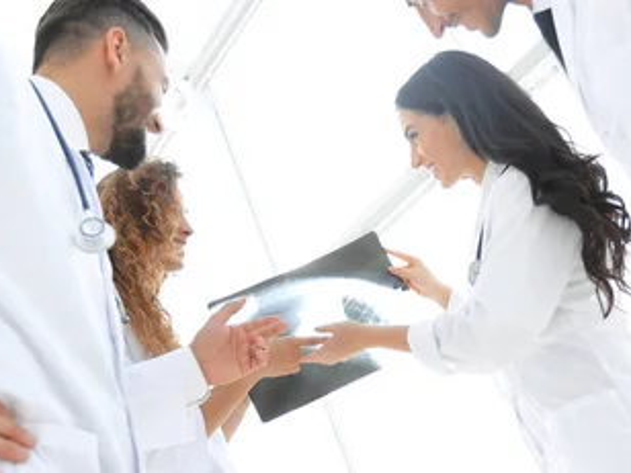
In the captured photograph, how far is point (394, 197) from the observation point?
266cm

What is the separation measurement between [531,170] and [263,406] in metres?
0.78

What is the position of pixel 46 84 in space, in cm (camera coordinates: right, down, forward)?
(-39, -22, 120)

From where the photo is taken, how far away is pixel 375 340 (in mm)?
1611

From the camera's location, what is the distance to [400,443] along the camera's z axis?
2621mm

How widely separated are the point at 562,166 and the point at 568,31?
0.44 meters

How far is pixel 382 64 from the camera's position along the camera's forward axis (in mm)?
2788

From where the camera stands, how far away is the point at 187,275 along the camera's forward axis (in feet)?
12.3

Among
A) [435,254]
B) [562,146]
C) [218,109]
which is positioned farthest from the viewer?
[218,109]

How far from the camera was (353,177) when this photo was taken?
2968 millimetres

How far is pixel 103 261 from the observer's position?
1.00 m

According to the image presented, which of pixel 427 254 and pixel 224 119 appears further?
pixel 224 119

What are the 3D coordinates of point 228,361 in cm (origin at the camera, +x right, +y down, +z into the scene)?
(-14, 21, 136)

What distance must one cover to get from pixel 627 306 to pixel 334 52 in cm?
175

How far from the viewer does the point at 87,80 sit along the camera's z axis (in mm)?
1312

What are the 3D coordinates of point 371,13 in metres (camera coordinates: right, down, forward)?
(0.20, -0.78, 2.83)

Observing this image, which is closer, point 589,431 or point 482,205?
point 589,431

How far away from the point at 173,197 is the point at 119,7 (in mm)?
594

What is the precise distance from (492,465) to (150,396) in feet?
4.49

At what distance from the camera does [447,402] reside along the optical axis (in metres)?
2.45

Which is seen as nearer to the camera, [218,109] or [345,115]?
[345,115]

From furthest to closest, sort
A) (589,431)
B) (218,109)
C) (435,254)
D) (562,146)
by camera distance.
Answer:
(218,109) > (435,254) > (562,146) > (589,431)

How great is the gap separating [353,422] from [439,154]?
137 cm
